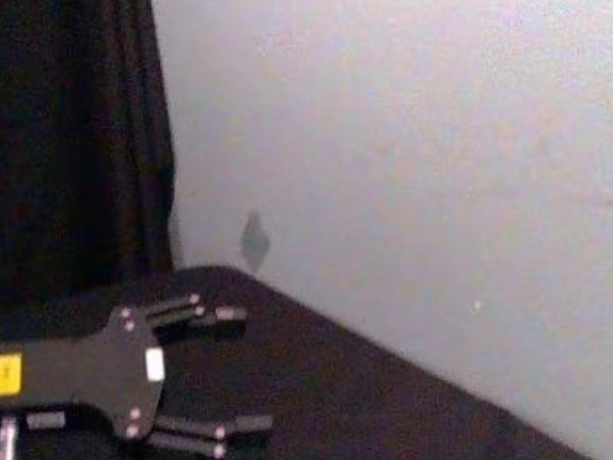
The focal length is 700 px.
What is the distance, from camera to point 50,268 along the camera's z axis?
95.6 cm

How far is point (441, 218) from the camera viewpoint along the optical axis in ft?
1.888

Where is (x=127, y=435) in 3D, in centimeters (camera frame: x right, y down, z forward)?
(-8.3, 9.5, 31.3)

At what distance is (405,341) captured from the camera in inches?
25.17

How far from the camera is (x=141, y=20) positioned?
0.911 m

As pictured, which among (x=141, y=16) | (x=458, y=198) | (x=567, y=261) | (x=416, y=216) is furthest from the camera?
(x=141, y=16)

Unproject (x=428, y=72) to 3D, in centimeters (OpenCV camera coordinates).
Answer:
(9.2, -11.9, 55.5)

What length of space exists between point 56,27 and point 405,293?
1.919 feet

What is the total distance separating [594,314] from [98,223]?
70.2cm

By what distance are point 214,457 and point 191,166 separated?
644 millimetres

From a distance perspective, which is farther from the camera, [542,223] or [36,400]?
[542,223]

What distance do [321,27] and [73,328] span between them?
1.279 feet

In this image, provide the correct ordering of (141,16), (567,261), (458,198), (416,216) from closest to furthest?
(567,261), (458,198), (416,216), (141,16)

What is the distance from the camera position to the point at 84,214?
971 mm

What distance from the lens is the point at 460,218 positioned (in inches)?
21.94

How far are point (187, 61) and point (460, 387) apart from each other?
52.1 centimetres

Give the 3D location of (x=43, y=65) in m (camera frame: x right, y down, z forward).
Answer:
(-0.340, -0.213, 0.899)

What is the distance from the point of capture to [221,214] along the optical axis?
884 mm

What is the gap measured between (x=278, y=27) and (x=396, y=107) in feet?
0.585

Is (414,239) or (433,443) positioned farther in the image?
(414,239)

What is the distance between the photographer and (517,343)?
20.98 inches

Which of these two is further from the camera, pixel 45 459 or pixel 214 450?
pixel 45 459

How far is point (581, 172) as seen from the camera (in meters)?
0.466
